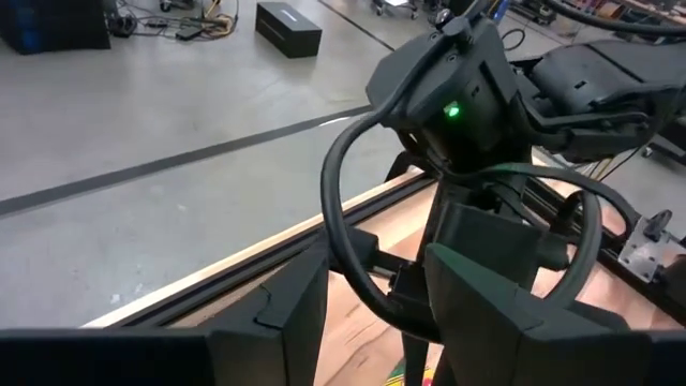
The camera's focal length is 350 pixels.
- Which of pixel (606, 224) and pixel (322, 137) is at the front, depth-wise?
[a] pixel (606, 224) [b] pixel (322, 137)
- [a]
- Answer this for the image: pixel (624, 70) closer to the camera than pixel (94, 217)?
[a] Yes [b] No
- [a]
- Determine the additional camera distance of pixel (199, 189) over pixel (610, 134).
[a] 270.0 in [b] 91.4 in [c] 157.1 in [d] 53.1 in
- [d]
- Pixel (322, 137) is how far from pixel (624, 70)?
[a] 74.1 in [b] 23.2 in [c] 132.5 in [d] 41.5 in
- [a]
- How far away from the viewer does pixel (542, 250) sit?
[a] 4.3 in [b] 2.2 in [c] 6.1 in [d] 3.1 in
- [c]
